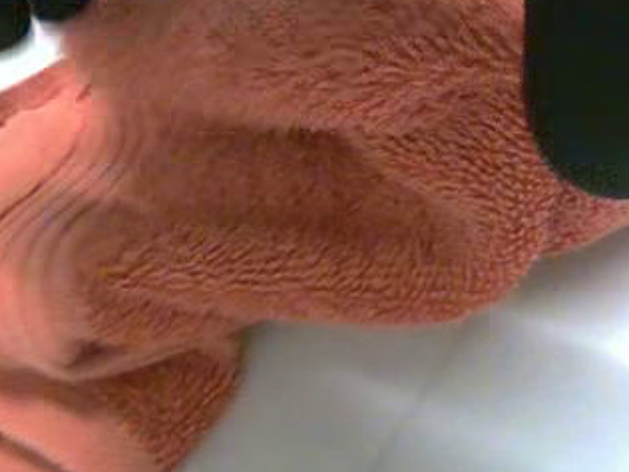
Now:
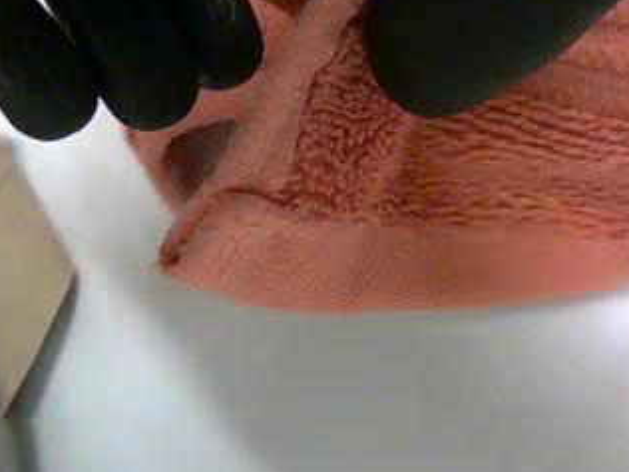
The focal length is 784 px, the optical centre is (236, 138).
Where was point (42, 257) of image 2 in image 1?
out of view
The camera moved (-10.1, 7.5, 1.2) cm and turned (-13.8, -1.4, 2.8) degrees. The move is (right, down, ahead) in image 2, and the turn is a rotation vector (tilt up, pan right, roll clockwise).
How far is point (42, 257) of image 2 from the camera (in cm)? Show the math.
Same point in image 1: out of view, so can't triangulate
Estimated depth ≈ 21.7 cm
